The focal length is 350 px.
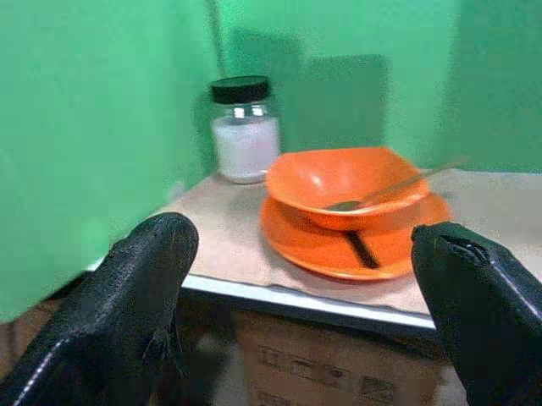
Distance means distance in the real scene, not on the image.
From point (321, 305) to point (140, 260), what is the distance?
0.25m

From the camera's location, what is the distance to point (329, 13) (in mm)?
481

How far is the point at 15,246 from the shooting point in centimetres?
32.1

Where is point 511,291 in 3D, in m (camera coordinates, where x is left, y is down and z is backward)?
(-0.044, 0.016, -0.063)

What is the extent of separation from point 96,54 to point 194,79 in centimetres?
15.9

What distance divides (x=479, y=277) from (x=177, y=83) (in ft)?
1.59

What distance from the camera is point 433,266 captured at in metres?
0.09

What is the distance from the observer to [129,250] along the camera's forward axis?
73mm

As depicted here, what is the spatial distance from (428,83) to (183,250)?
49.2cm

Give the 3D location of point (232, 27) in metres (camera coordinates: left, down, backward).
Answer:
(0.063, -0.276, -0.533)

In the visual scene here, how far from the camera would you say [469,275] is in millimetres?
73

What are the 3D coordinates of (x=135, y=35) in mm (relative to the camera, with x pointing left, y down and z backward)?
(165, -203, -412)

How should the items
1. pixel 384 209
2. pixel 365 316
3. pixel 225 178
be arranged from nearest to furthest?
pixel 365 316 < pixel 384 209 < pixel 225 178

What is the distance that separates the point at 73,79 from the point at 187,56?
0.603 ft

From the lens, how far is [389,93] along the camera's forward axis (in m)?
0.50

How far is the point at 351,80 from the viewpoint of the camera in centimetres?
51.0

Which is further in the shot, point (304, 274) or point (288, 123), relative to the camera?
point (288, 123)

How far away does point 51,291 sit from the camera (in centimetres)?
35.7

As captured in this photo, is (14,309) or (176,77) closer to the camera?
(14,309)

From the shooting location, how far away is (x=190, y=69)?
50.0 centimetres

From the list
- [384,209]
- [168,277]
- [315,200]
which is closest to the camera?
[168,277]

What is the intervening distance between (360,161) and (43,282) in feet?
1.28
